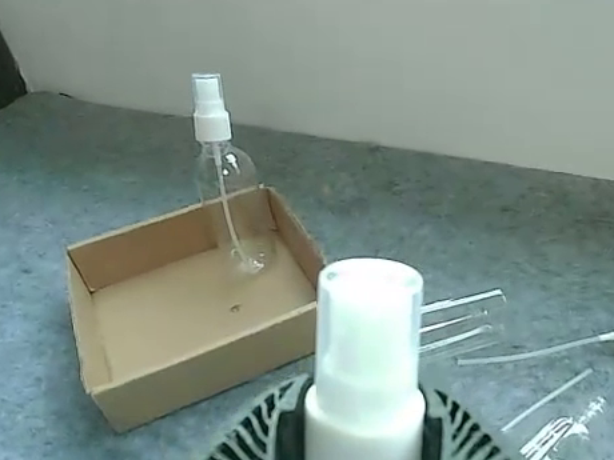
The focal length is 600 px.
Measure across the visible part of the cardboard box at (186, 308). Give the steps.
Real span ≈ 15.8 cm
Opposite edges: (77, 344), (322, 264)
Span in pixels = √((322 - 77)² + (344 - 264)²) = 258 px
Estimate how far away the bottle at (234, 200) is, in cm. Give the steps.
Real span ≈ 13.5 cm
Opposite edges: (193, 94), (261, 270)
Span in pixels = √((261 - 193)² + (270 - 94)²) = 189 px
Depth = focal length × real span / span in pixels = 600 × 13.5 / 189 = 42.9 cm
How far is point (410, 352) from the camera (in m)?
0.111
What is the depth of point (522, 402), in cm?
35.7
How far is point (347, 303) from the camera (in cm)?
10.5
